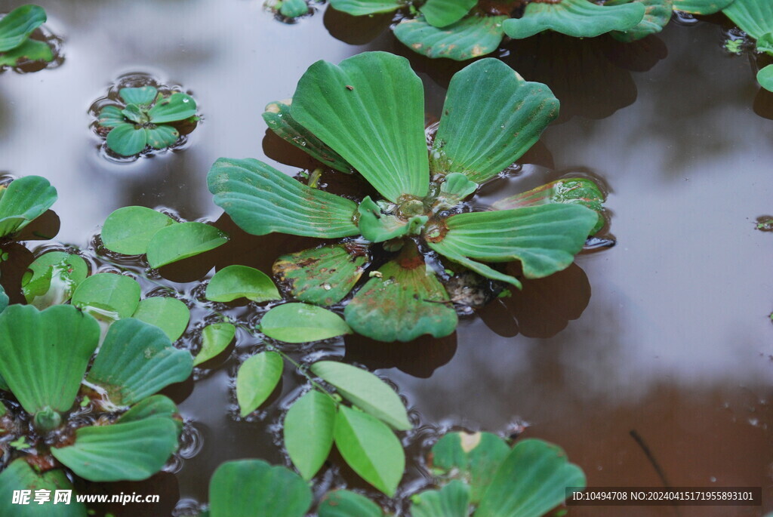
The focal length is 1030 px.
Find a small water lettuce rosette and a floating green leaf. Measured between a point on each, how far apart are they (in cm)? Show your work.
Small water lettuce rosette: pixel (408, 191), depth ≈ 42.1 cm
Floating green leaf: pixel (520, 235), depth ≈ 39.3 cm
Gap across the image ≈ 4.6 cm
Depth gap = 42.1 - 39.3 = 2.8 cm
Straight-line distance = √(gap across the image² + depth gap²) = √(4.6² + 2.8²) = 5.4 cm
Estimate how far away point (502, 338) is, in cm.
39.4
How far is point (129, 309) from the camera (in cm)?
39.1
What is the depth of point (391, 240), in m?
0.408
